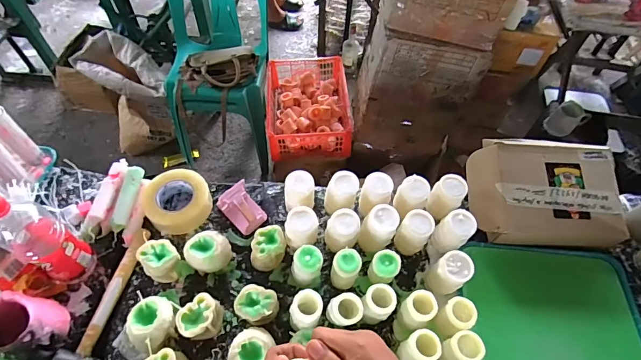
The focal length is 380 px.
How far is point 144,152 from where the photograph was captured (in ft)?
5.519

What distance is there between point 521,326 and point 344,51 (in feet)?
5.267

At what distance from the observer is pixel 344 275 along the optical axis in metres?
0.672

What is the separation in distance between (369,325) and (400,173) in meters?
0.811

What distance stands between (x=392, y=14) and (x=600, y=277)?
87.7 cm

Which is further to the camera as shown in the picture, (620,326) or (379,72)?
(379,72)

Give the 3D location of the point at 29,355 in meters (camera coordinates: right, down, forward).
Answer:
(-0.477, 0.288, 0.619)

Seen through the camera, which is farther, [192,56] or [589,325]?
[192,56]

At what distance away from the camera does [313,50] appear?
214.5 centimetres

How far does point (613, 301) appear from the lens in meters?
0.740

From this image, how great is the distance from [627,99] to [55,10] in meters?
3.231

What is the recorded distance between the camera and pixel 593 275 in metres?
0.761

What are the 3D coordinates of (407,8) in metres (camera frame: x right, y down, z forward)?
(0.257, -0.508, 1.119)

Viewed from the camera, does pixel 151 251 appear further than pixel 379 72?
No

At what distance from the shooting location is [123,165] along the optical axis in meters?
0.819

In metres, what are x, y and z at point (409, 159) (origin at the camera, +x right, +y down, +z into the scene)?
(0.361, -0.084, 1.533)

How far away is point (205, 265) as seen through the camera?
2.284ft

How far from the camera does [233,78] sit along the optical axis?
134.7 cm

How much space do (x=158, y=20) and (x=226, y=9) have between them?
0.307 m

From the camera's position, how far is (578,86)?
201.3 cm

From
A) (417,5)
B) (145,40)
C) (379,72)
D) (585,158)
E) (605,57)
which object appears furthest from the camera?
(605,57)

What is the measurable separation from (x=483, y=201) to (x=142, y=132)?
4.710 feet

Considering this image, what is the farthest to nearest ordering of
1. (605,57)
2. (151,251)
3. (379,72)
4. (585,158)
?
(605,57), (379,72), (585,158), (151,251)
